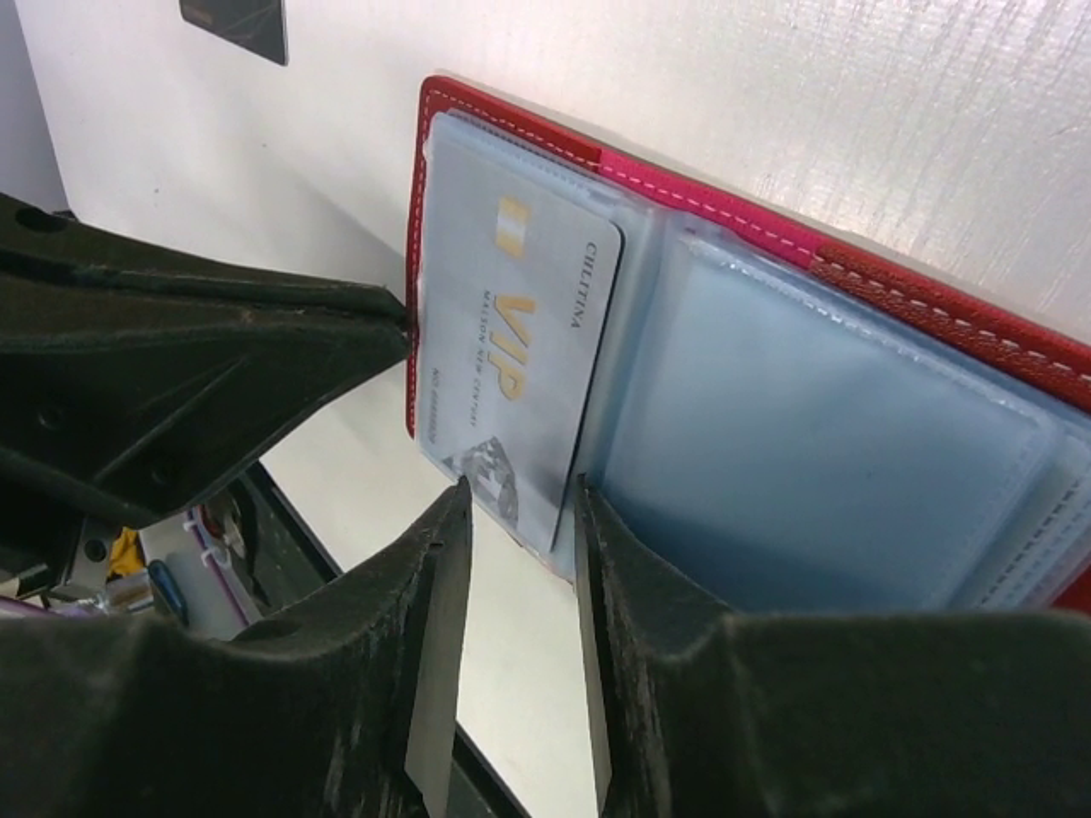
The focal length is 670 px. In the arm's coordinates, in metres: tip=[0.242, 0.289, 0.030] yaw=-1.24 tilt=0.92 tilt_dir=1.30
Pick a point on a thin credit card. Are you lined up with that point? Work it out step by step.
Thin credit card: pixel (520, 263)
Where the gripper would land if lowered vertically: (549, 488)
Offset right in the image ≈ -0.006 m
Offset up in the image ≈ 0.051 m
Image right, in the arm's axes = (cos(yaw), sin(yaw)) = (cos(-1.24), sin(-1.24)) = (0.325, -0.946)
Image up, in the arm's axes = (-sin(yaw), cos(yaw)) = (0.946, 0.325)
Move = offset right · image right + offset up · image up = -0.006 · (0.325, -0.946) + 0.051 · (0.946, 0.325) = (0.046, 0.022) m
Goal = tip + move = (0.242, 0.289) + (0.046, 0.022) = (0.288, 0.311) m
Length of the move = √(0.046² + 0.022²) = 0.051 m
Lined up (within 0.02 m)? 0.051 ≥ 0.02, so no
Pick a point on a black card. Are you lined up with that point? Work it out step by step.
Black card: pixel (263, 38)
Where the gripper would land if lowered vertically: (549, 488)
Offset right in the image ≈ -0.132 m
Offset up in the image ≈ 0.105 m
Image right, in the arm's axes = (cos(yaw), sin(yaw)) = (cos(-1.24), sin(-1.24)) = (0.325, -0.946)
Image up, in the arm's axes = (-sin(yaw), cos(yaw)) = (0.946, 0.325)
Move = offset right · image right + offset up · image up = -0.132 · (0.325, -0.946) + 0.105 · (0.946, 0.325) = (0.056, 0.159) m
Goal = tip + move = (0.242, 0.289) + (0.056, 0.159) = (0.298, 0.448) m
Length of the move = √(0.056² + 0.159²) = 0.169 m
Lined up (within 0.02 m)? 0.169 ≥ 0.02, so no
